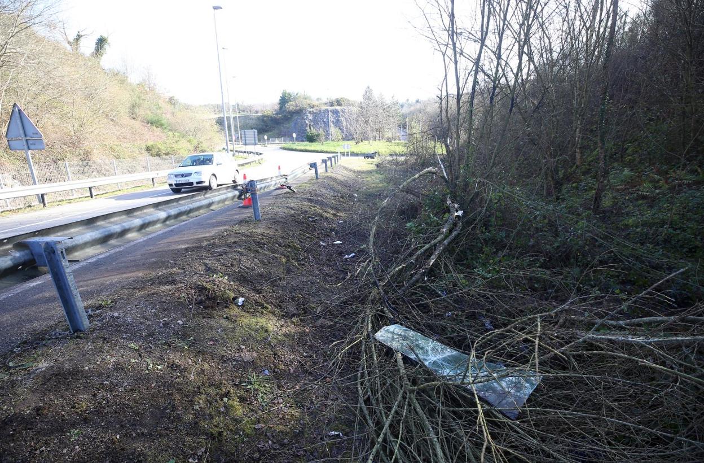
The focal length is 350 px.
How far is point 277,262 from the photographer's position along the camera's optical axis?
548cm

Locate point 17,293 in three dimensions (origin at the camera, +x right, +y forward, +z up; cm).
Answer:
(-393, 414, -73)

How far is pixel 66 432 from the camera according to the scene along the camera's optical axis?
2137mm

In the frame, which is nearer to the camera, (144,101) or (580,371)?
(580,371)

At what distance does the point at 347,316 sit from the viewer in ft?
14.8

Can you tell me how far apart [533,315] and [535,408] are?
1.21 meters

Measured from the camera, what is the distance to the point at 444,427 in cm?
274

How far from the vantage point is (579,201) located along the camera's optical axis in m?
6.79

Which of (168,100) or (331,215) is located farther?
(168,100)

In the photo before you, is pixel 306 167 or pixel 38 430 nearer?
pixel 38 430

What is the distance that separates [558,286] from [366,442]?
337 cm

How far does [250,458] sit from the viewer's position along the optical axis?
2.48 meters

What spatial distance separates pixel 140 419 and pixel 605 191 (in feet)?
27.9

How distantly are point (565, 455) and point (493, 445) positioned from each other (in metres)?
0.51

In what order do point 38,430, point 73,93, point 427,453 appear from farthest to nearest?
1. point 73,93
2. point 427,453
3. point 38,430

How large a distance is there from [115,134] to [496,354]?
32.9 metres

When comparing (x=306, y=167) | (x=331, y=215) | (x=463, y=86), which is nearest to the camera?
(x=463, y=86)

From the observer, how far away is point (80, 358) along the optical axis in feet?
8.75

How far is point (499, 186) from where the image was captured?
6.23 meters

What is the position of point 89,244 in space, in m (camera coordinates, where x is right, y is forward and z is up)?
(-2.04, 2.74, -0.10)

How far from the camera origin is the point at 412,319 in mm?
4195

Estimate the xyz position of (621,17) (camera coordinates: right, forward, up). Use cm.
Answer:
(599, 785, 475)

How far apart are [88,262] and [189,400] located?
402cm
